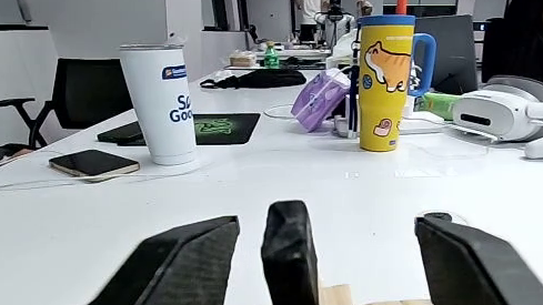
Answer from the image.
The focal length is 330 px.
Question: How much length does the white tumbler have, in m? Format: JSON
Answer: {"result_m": 0.166}

